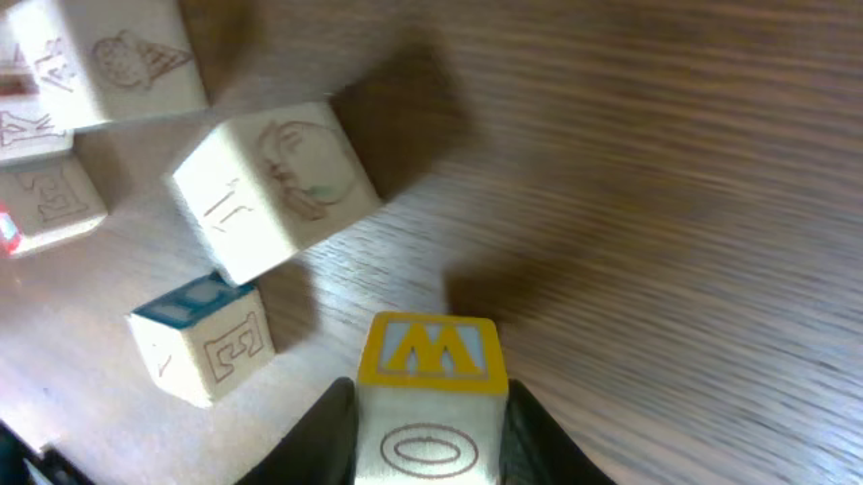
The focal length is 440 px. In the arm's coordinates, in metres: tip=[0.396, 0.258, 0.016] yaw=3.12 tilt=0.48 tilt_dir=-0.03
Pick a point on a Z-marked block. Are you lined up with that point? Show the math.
Z-marked block: pixel (198, 329)
Going straight down, the gripper lands at: (426, 401)
Offset right in the picture ≈ -0.081 m
Offset up in the picture ≈ -0.011 m (measured in the arm's xy plane; from this camera angle, the point appears above the landing spot)
Picture right, in the arm's axes = (cos(yaw), sin(yaw)) = (cos(3.12), sin(3.12)) = (-1.000, 0.022)
Picture up, in the arm's axes = (-sin(yaw), cos(yaw)) = (-0.022, -1.000)
Move = offset right * picture right + offset up * picture up = -0.081 * (-1.000, 0.022) + (-0.011) * (-0.022, -1.000) = (0.081, 0.009) m
Target = tip + move = (0.396, 0.258) + (0.081, 0.009) = (0.477, 0.267) m
Length of the move = sqrt(0.081^2 + 0.009^2) = 0.081 m
Lined up (within 0.02 m)? 0.081 >= 0.02, so no
